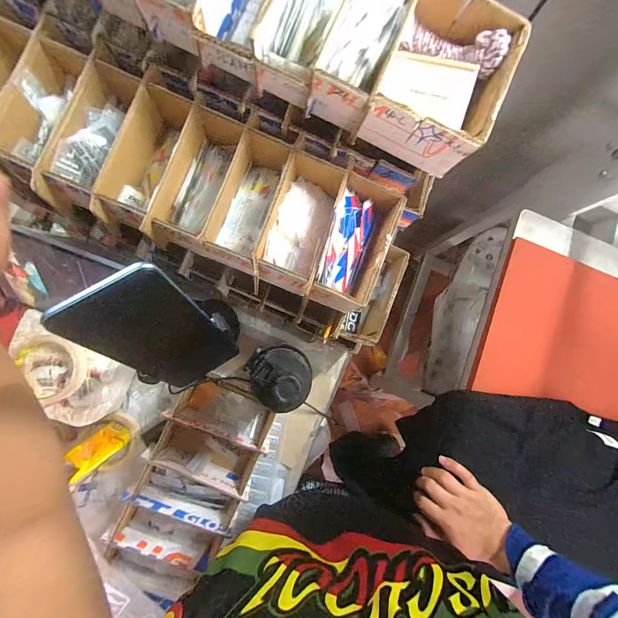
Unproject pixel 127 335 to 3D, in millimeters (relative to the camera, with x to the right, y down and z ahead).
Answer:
(-154, 22, 257)

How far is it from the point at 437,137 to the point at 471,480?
1.519 feet

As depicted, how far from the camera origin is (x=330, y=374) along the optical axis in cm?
59.4

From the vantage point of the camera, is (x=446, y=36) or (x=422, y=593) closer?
(x=422, y=593)

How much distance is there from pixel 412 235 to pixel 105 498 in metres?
1.16

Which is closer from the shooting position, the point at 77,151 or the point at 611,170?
the point at 77,151

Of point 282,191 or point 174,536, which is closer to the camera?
point 282,191

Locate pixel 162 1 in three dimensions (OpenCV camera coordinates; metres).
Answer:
(-0.141, -0.297, 0.293)

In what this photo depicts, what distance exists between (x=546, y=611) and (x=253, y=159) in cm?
66.0

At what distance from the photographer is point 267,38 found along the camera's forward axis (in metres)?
0.31

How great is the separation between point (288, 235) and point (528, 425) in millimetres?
481

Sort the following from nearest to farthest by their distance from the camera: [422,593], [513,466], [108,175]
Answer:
[422,593]
[108,175]
[513,466]

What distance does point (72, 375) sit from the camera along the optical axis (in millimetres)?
429

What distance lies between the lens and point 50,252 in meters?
0.36

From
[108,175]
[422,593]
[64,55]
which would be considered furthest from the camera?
[64,55]

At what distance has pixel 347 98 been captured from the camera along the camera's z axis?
0.32m

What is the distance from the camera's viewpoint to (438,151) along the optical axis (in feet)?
1.13

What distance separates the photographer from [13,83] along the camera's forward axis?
0.34 metres

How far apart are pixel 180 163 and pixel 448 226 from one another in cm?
94.7

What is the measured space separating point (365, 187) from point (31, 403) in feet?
1.45

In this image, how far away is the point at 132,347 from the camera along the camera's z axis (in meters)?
0.26

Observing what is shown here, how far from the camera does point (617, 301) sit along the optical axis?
1.726ft

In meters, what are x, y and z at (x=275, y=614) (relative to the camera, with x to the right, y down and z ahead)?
(-0.024, 0.219, 0.217)
